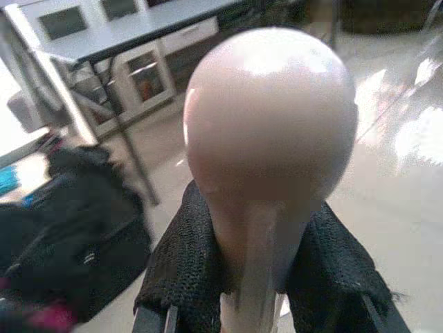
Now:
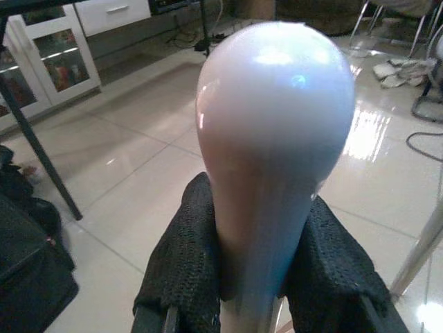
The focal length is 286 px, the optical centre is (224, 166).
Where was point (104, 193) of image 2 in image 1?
[176, 186]
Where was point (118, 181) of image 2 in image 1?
[187, 176]
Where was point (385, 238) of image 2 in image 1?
[429, 236]
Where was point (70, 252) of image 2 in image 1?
[150, 229]
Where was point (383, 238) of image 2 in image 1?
[427, 236]
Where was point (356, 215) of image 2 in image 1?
[400, 213]
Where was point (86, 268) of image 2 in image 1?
hidden
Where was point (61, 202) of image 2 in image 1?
[143, 191]
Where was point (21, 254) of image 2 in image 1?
[119, 223]
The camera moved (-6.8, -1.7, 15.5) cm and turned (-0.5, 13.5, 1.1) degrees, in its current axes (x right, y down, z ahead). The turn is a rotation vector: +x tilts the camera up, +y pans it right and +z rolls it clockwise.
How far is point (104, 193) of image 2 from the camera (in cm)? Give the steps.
In image 1: (176, 186)
Lens distortion: small
With the camera's turn undone = (176, 186) rotated by (0.5, -13.5, -1.1) degrees = (103, 186)
Shift in y = 186 - 193 = -7 px, too small to triangulate
Depth by eye ≈ 108.4 cm
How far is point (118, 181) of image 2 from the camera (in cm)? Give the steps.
In image 1: (187, 176)
Lens distortion: small
With the camera's turn undone = (187, 176) rotated by (0.5, -13.5, -1.1) degrees = (115, 175)
Shift in y = 175 - 181 = -6 px, too small to triangulate
Depth by eye ≈ 113.5 cm
